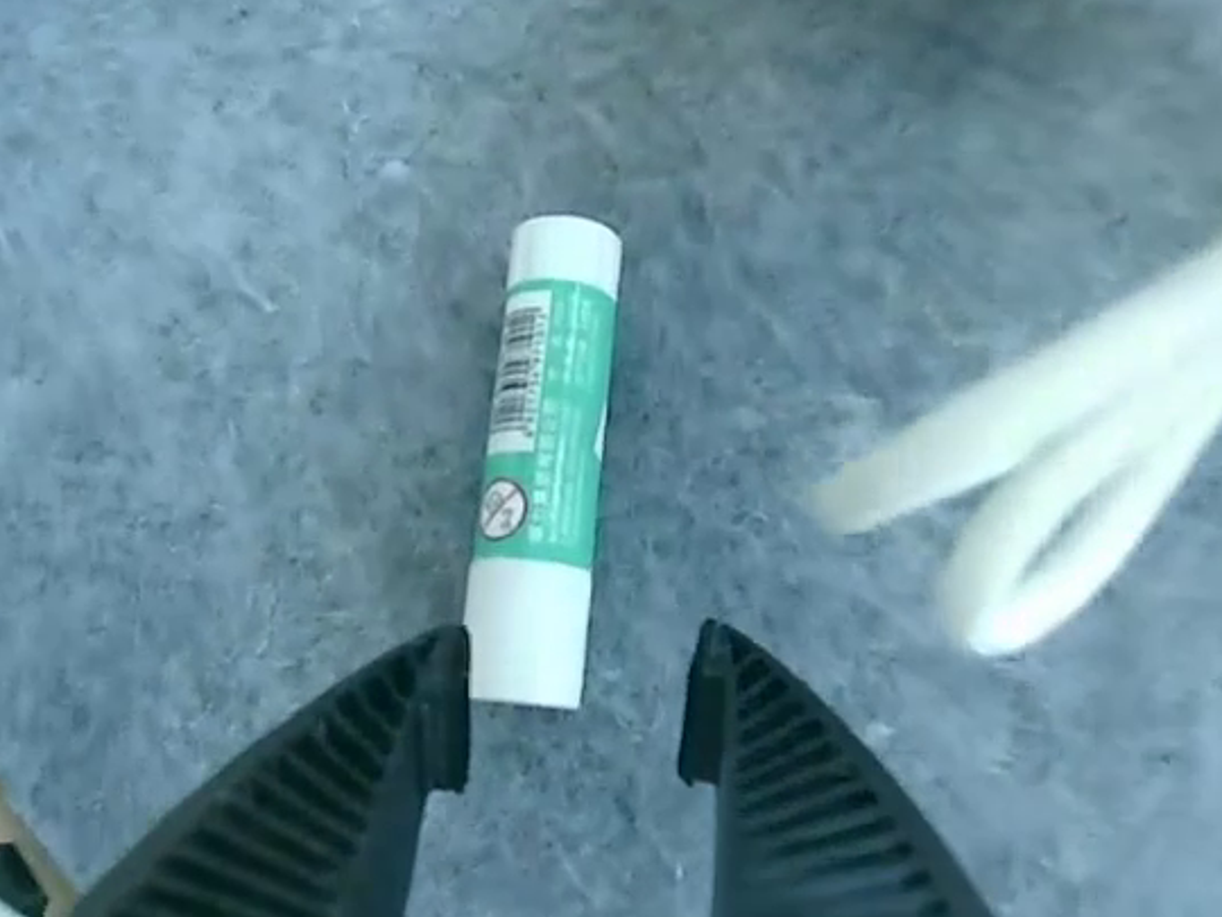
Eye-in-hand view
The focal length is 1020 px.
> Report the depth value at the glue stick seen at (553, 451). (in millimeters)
162 mm
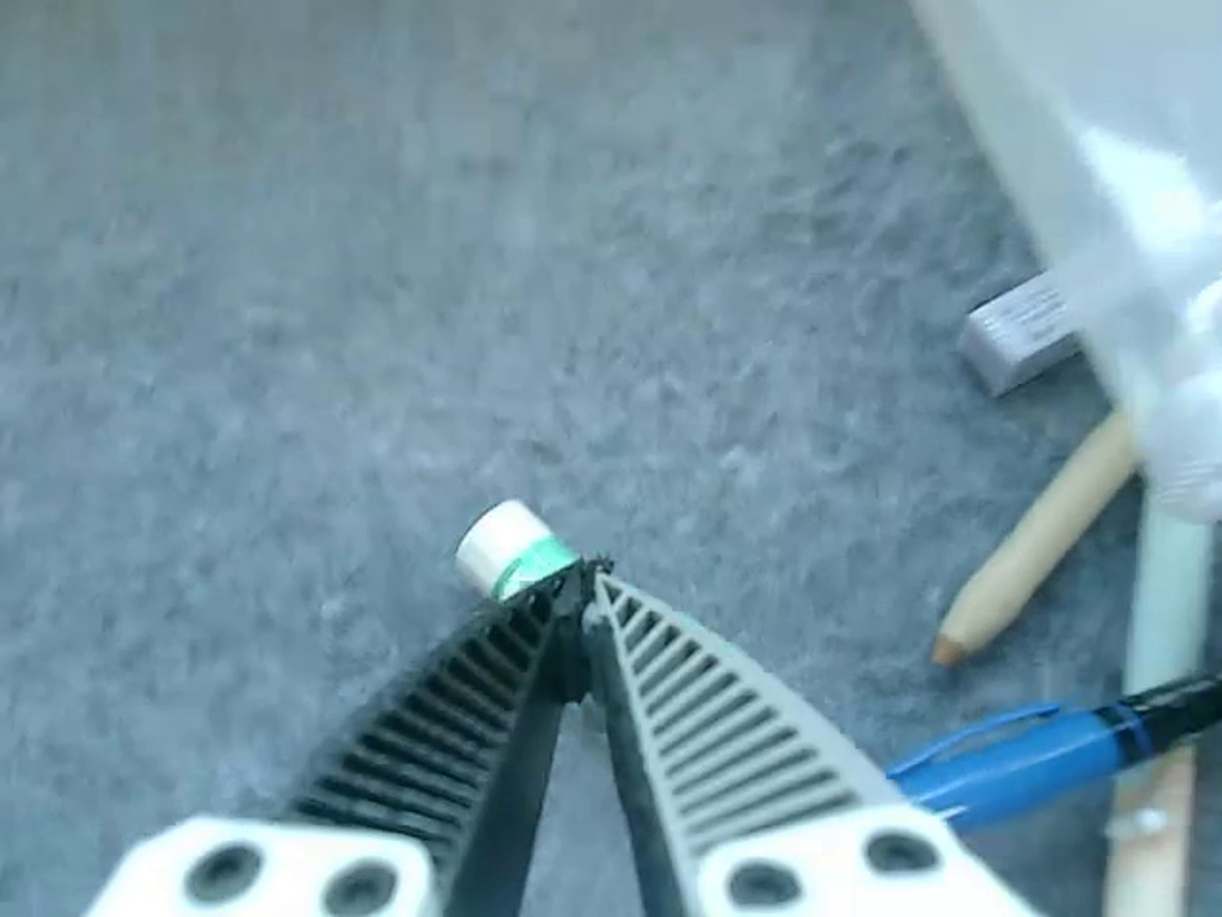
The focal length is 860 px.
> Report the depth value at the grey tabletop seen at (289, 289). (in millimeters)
231 mm
